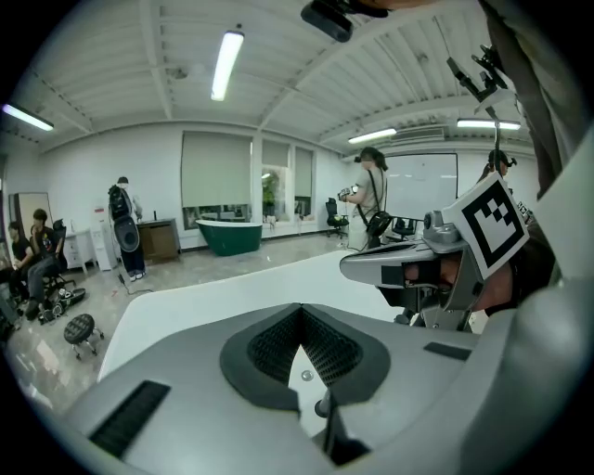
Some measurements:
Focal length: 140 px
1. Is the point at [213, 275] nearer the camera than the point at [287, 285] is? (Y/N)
N
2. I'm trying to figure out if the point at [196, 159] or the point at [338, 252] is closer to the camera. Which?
point at [338, 252]
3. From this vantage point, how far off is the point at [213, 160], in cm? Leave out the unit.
250
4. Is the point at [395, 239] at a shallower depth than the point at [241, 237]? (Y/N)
N
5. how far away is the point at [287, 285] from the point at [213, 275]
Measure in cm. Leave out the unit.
162
